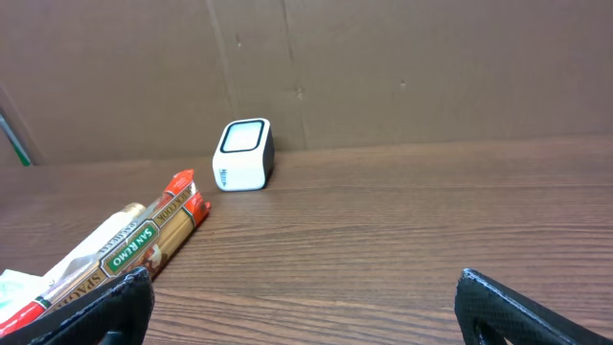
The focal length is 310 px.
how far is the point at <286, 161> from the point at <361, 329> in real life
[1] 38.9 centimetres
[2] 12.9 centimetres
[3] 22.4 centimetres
1

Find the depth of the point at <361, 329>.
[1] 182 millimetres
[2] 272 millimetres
2

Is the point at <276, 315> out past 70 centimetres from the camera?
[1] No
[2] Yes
1

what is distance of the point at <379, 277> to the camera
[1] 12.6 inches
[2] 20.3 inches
1

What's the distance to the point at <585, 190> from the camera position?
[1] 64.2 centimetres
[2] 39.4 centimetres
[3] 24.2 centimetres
2

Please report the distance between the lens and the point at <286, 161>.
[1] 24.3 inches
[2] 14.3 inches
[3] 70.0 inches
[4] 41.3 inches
1

